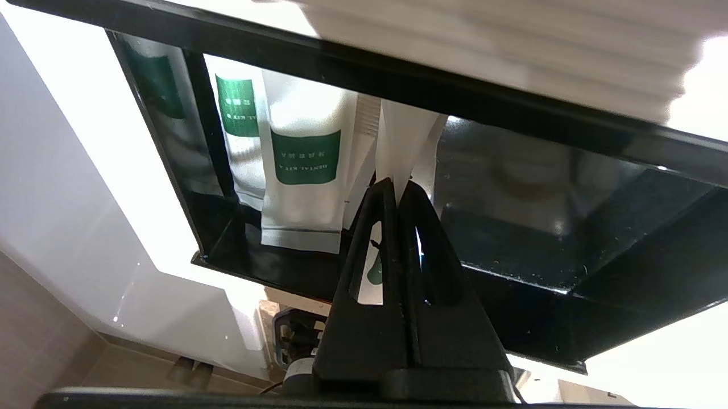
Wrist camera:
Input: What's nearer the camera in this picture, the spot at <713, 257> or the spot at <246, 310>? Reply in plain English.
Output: Comparing the spot at <713, 257> and the spot at <246, 310>, the smaller distance from the camera belongs to the spot at <713, 257>.
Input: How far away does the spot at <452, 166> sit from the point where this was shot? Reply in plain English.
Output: Along the camera's viewing axis, the spot at <452, 166> is 6.5 inches out.
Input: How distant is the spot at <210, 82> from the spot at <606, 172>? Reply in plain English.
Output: distance from the spot at <606, 172> to the spot at <210, 82> is roughly 6.5 inches
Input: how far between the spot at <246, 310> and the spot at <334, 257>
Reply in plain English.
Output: The real-world distance between the spot at <246, 310> and the spot at <334, 257> is approximately 32.6 inches.
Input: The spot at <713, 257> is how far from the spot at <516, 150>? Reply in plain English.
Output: Straight-line distance, the spot at <516, 150> to the spot at <713, 257>: 3.1 inches.
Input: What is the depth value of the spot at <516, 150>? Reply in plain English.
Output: The range from the camera to the spot at <516, 150> is 6.0 inches.
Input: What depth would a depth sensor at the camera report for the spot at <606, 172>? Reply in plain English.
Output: The picture puts the spot at <606, 172> at a depth of 5.9 inches.
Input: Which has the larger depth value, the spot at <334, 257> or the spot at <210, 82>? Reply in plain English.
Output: As for the spot at <334, 257> and the spot at <210, 82>, the farther away is the spot at <334, 257>.
